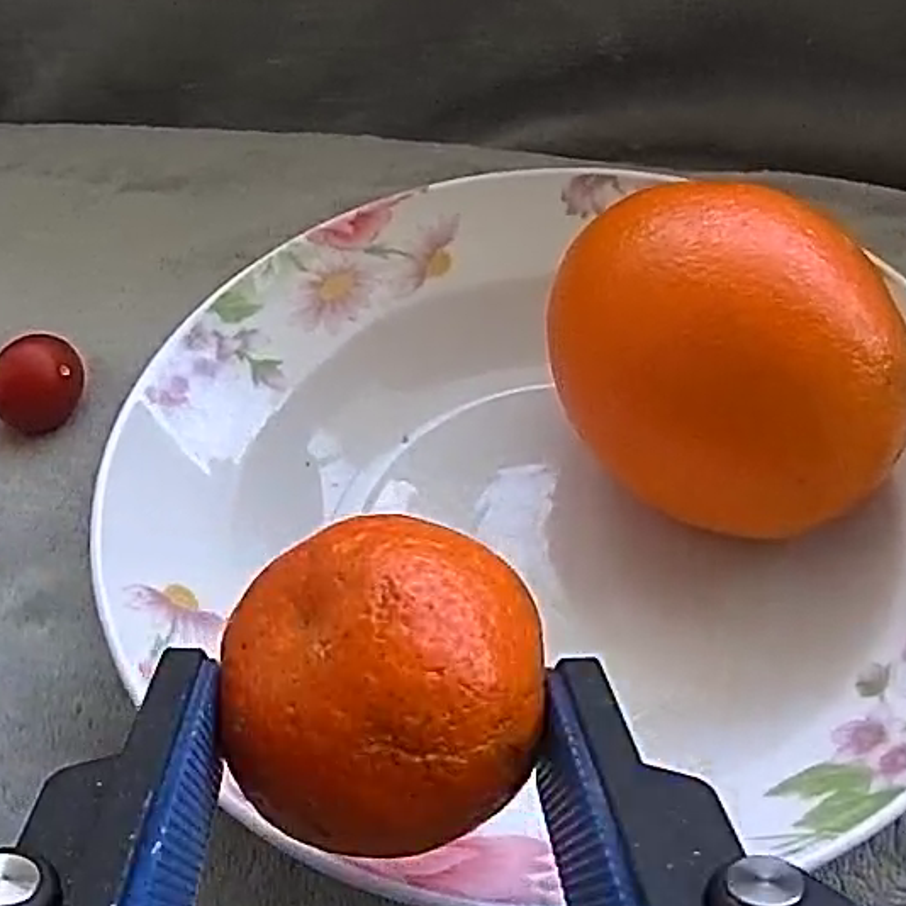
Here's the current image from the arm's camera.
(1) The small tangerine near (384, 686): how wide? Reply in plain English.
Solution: About 35 mm.
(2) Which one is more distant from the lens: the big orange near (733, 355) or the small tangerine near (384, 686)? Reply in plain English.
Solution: The big orange is the more distant one.
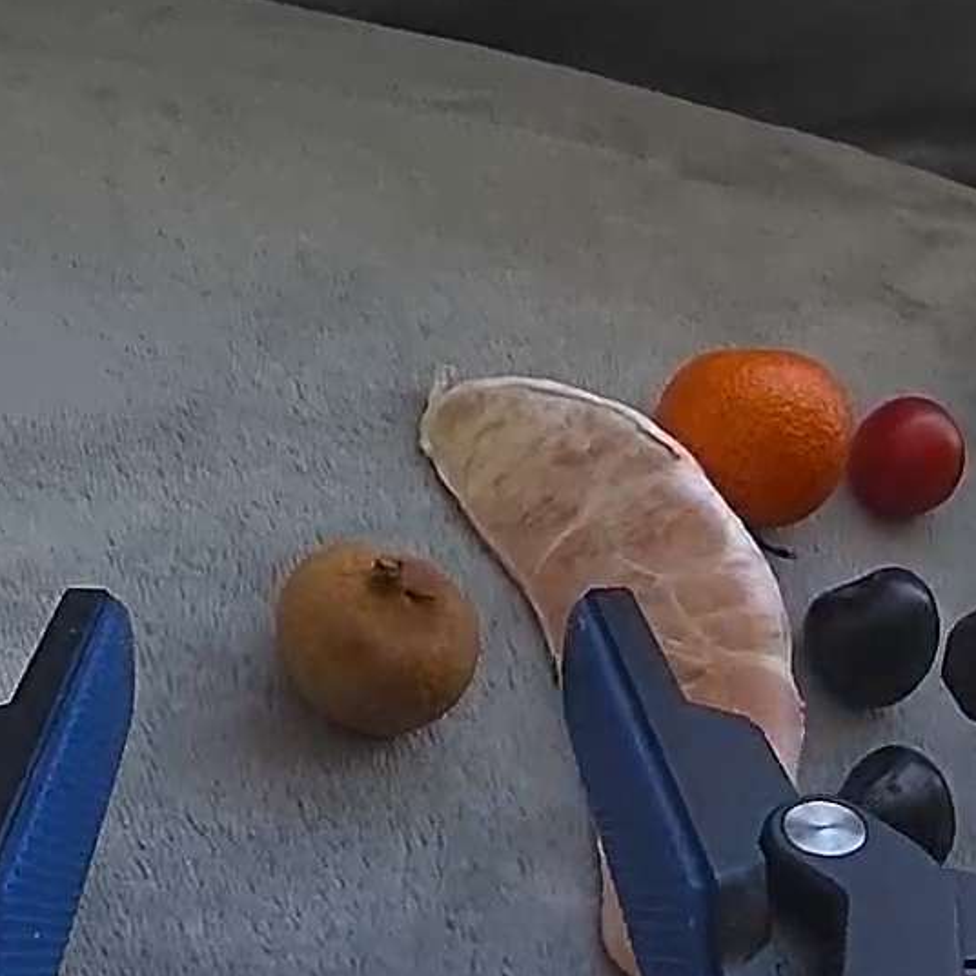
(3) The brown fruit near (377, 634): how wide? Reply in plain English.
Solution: About 28 mm.
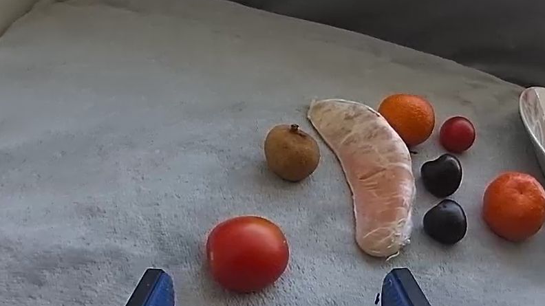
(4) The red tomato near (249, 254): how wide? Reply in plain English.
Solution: About 33 mm.
